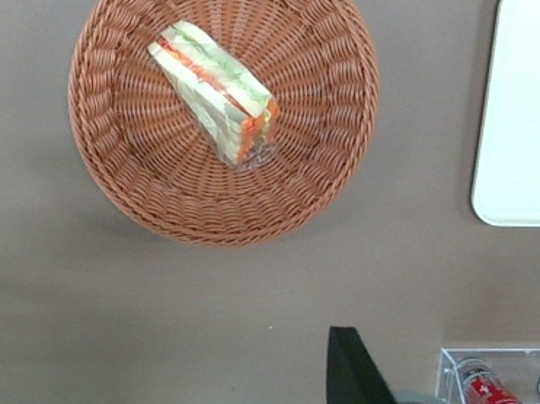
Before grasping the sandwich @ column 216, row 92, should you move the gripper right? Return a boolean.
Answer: true
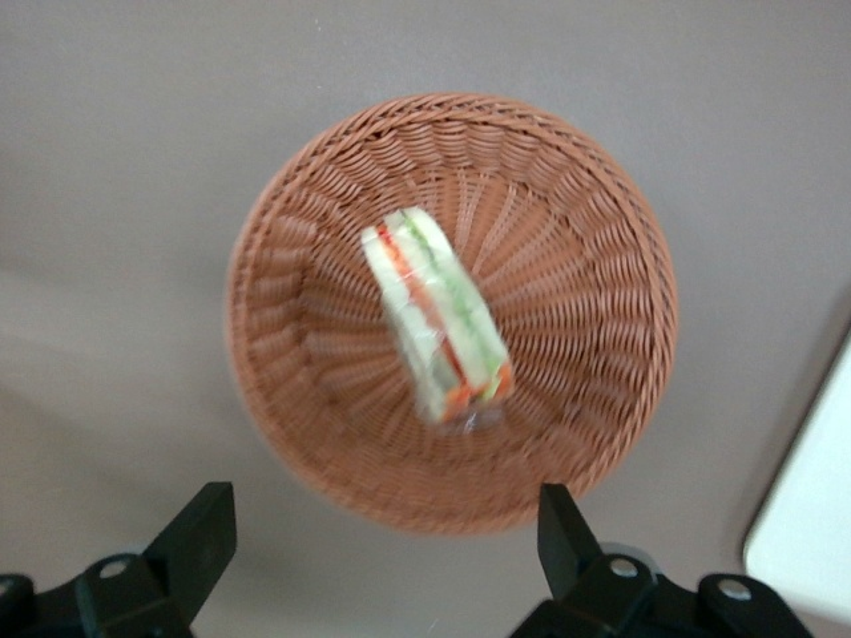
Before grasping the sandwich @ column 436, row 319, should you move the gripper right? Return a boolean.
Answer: true
